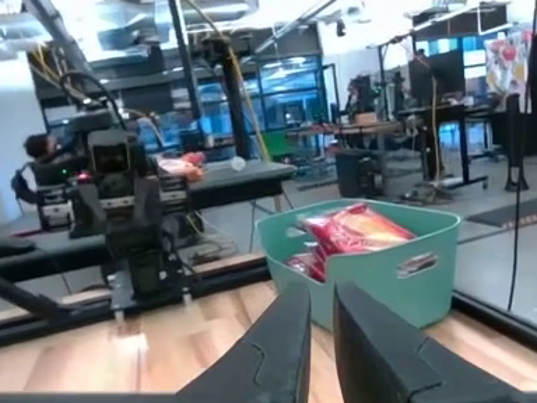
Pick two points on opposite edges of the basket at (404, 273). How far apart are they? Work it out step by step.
Real size ≈ 24.6 cm
Opposite edges: (268, 266), (454, 260)
Apparent size = sqrt((454 - 268)^2 + (266 - 260)^2) = 186 px
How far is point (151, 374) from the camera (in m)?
0.523
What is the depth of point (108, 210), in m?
0.579
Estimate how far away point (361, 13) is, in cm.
511.0
